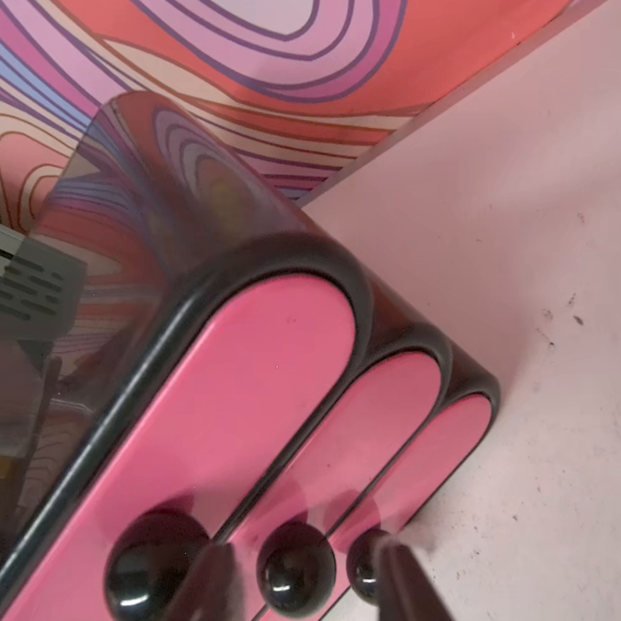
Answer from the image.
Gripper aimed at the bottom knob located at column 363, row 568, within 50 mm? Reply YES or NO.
NO
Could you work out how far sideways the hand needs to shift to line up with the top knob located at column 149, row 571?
45 mm to the left
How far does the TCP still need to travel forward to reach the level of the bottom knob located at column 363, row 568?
about 69 mm
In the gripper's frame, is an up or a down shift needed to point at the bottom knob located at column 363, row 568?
down
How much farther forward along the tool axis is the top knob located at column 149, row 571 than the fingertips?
about 12 mm
